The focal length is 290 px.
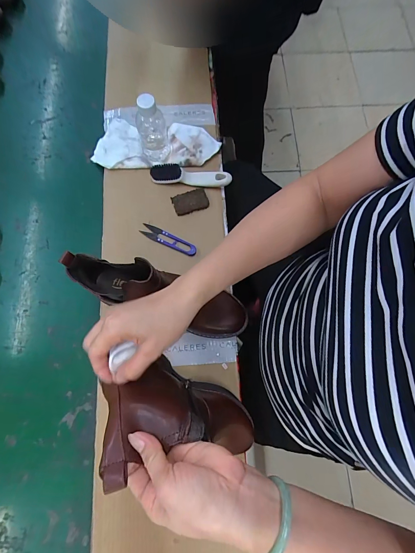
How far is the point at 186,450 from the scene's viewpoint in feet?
0.88

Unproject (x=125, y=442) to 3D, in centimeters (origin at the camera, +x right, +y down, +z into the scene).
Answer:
(-7.5, 15.1, 26.3)

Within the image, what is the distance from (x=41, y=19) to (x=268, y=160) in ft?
3.27

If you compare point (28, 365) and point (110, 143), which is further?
point (110, 143)

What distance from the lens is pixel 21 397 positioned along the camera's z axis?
1.765 ft

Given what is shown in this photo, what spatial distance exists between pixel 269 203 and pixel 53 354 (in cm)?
47.4

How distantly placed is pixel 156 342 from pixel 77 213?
0.45 m

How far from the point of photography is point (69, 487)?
485 mm

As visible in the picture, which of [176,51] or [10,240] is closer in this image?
[10,240]

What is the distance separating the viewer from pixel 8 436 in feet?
1.71

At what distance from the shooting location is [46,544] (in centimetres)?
46.5

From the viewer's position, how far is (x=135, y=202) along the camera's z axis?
1.922 feet

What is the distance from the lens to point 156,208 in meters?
0.59

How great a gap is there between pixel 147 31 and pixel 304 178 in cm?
60.6

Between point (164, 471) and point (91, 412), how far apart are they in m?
0.34

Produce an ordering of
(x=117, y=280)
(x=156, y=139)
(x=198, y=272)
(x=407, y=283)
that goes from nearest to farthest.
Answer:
(x=407, y=283)
(x=198, y=272)
(x=117, y=280)
(x=156, y=139)

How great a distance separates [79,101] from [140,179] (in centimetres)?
30.7

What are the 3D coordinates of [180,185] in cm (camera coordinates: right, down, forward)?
(-5.6, -18.6, 59.1)

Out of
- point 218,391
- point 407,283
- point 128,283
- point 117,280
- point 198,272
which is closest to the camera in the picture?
point 407,283

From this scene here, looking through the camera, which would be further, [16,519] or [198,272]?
[16,519]

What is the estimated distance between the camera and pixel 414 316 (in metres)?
0.20

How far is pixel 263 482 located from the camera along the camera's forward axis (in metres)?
0.24

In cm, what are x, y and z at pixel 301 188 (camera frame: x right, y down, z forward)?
(11.0, -10.4, 33.9)
